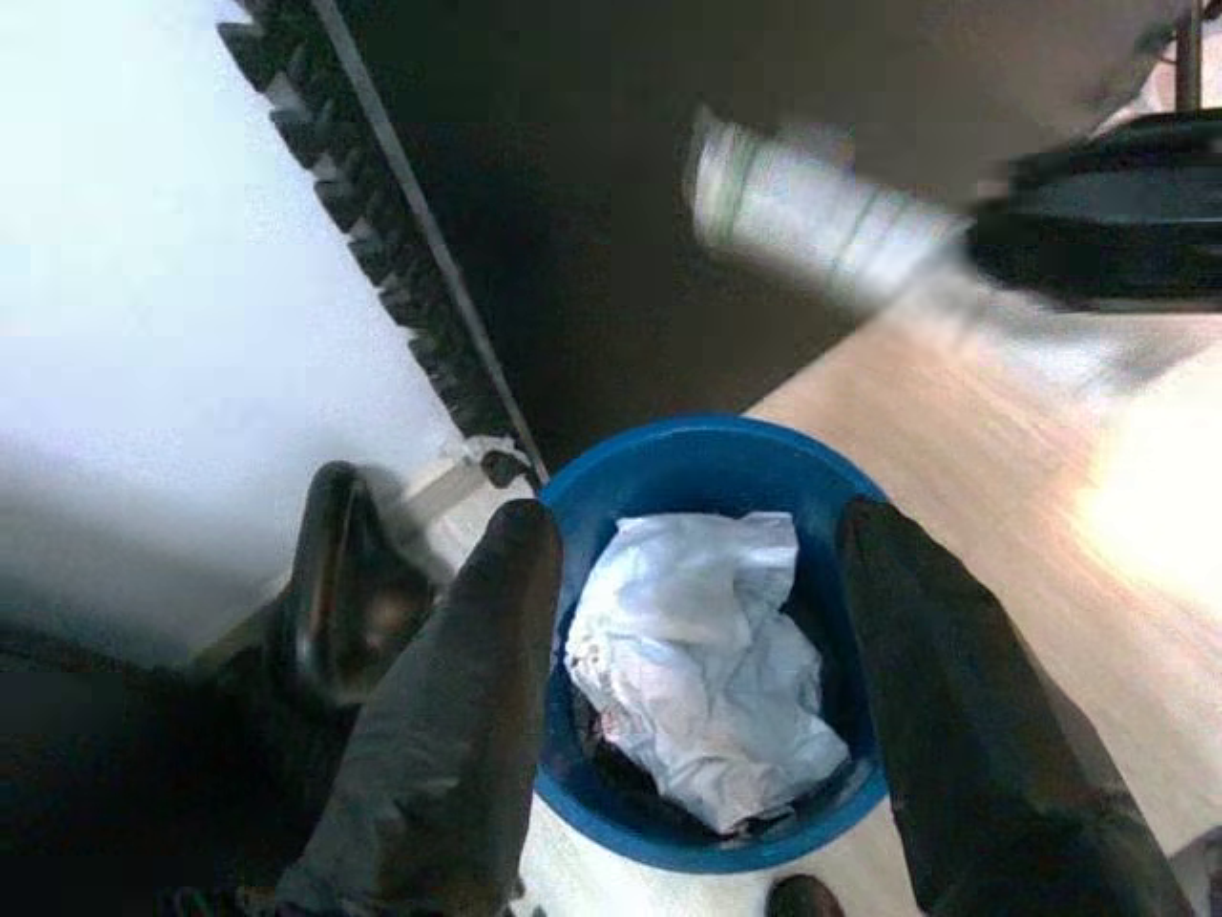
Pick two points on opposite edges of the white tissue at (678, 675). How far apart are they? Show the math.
Actual span ≈ 17.8 cm
Edge pixels: (589, 697), (810, 644)
Span in the image = √((810 − 589)² + (697 − 644)²) = 227 px
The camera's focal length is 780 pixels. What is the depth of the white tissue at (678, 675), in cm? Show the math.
Distance = focal length × actual span / span in the image = 780 × 17.8 / 227 = 61.2 cm
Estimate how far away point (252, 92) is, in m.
0.440
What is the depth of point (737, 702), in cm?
58.6
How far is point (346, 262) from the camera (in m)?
0.559
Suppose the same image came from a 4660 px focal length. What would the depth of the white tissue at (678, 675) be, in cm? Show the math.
Distance = focal length × actual span / span in the image = 4660 × 17.8 / 227 = 365.4 cm
